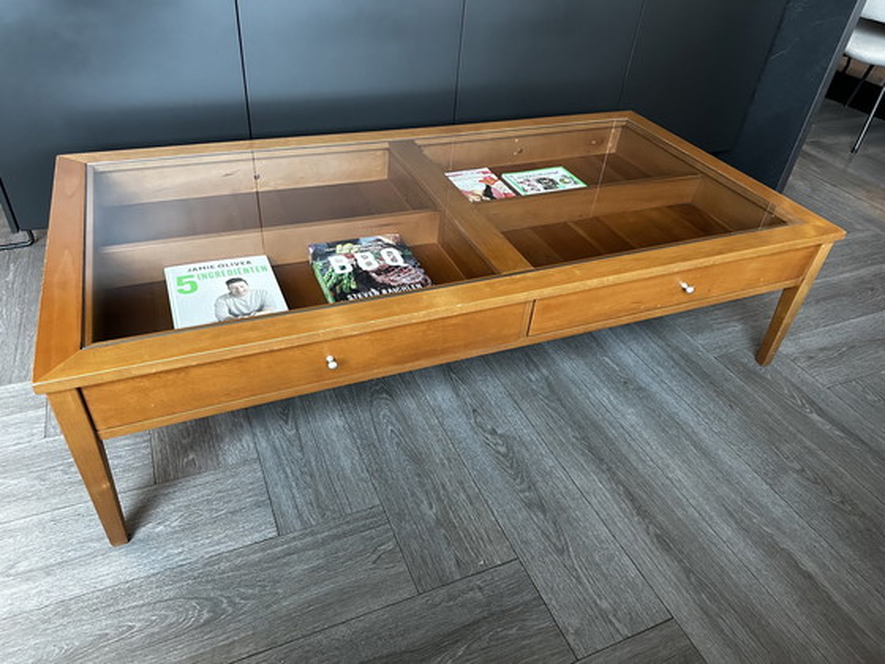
Q: I'd like the real length of the wooden drawer front located at (301,367), please. Tell me briefly.
A: Roughly 0.69m at its longest.
Q: Determine the length of the wooden table frame. Tell me briefly.
A: Probably 1.35m.
Q: Range to the book on table shelf located at (223,291)? Tell me briefly.
A: Estimated at 1.42m.
